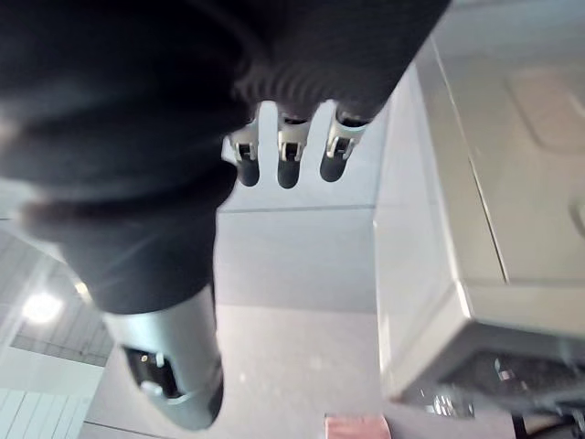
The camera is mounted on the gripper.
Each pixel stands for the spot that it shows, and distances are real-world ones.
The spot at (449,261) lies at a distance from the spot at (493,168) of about twelve centimetres.
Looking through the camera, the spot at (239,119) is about six centimetres away.
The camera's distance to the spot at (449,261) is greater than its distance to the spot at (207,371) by seventeen centimetres.
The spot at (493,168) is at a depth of twenty-nine centimetres.
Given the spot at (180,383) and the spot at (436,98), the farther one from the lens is the spot at (436,98).
